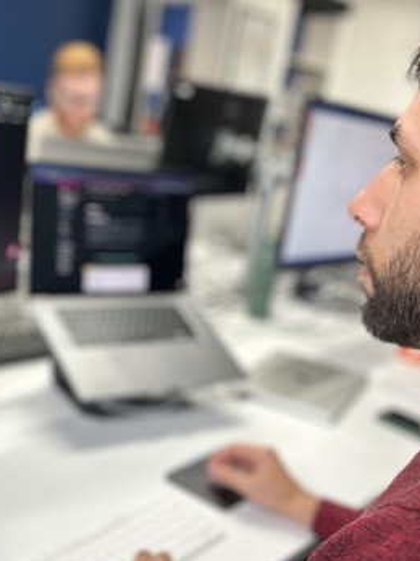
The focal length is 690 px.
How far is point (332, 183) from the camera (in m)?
1.63
